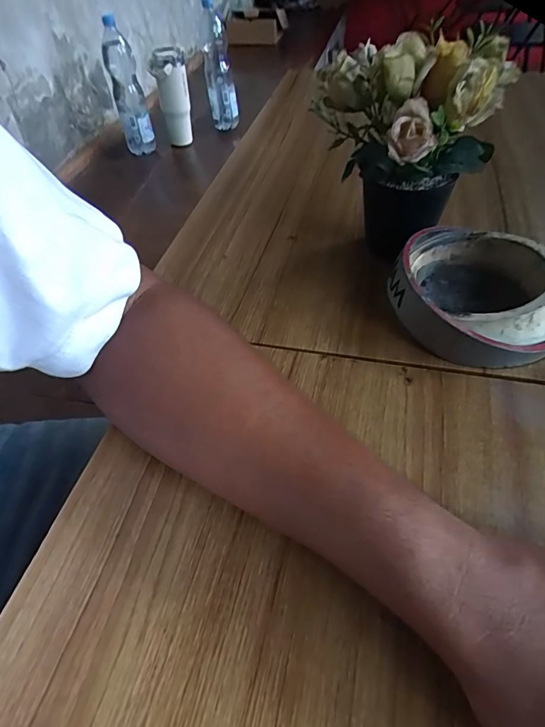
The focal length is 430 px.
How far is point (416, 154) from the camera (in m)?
0.299
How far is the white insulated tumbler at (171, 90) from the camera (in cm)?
131.0
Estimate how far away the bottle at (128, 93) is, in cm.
126.5
